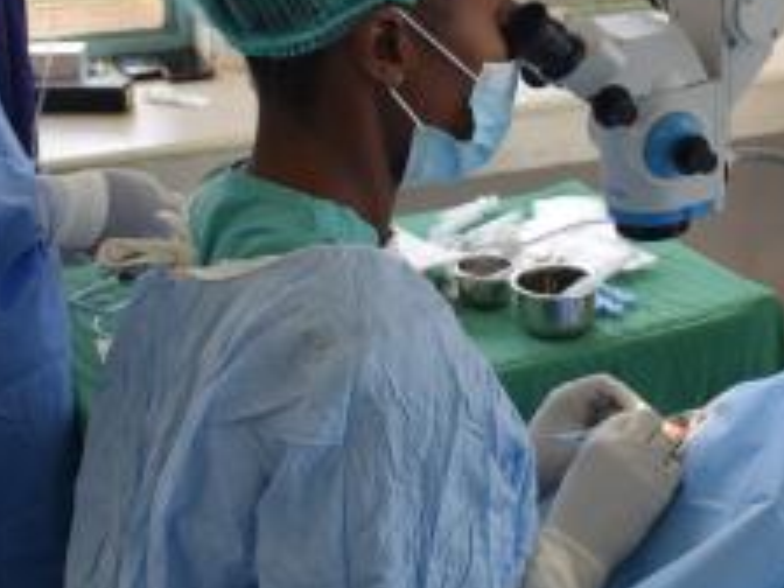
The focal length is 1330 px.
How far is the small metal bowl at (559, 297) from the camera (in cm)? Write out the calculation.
Edge pixels: (513, 301), (596, 301)
Actual span ≈ 10.4 cm
Span in the image = 596 − 513 = 83 px
Depth = focal length × actual span ÷ span in the image = 1330 × 10.4 ÷ 83 = 166.7 cm
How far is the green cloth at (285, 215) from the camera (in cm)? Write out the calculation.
Edge pixels: (193, 253), (378, 234)
Actual span ≈ 12.0 cm
Span in the image = √((378 − 193)² + (253 − 234)²) = 186 px
Depth = focal length × actual span ÷ span in the image = 1330 × 12.0 ÷ 186 = 85.8 cm
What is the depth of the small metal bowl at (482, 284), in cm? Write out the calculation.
Edge pixels: (453, 275), (510, 275)
Actual span ≈ 7.5 cm
Span in the image = 510 − 453 = 57 px
Depth = focal length × actual span ÷ span in the image = 1330 × 7.5 ÷ 57 = 175.0 cm
